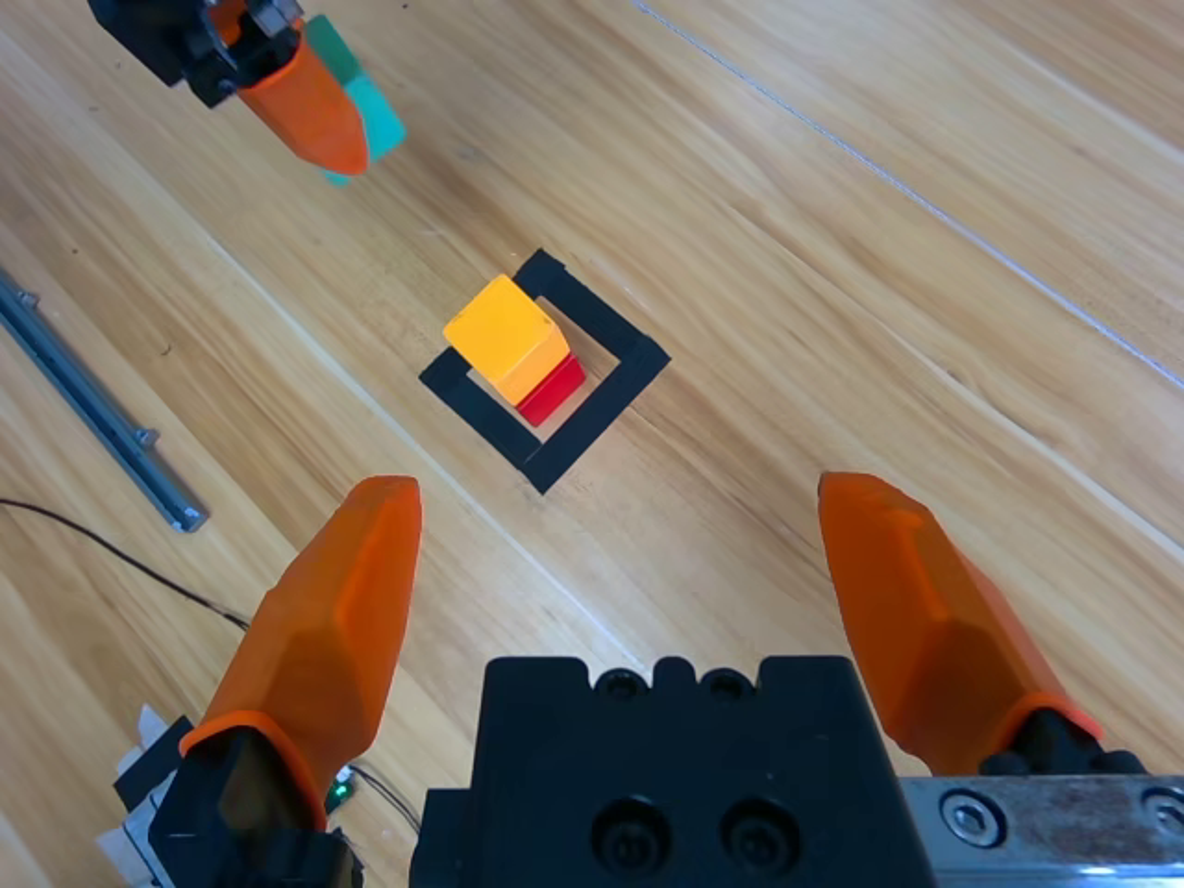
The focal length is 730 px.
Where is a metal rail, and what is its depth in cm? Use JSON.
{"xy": [93, 409], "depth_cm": 42.8}
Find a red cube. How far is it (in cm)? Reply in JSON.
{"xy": [552, 389], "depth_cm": 37.2}
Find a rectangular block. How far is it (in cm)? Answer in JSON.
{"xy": [505, 335], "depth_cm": 32.6}
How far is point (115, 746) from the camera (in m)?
0.405
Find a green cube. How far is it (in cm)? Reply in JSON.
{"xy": [361, 100], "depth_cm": 29.0}
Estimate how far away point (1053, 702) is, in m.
0.088
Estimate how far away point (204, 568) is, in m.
0.415
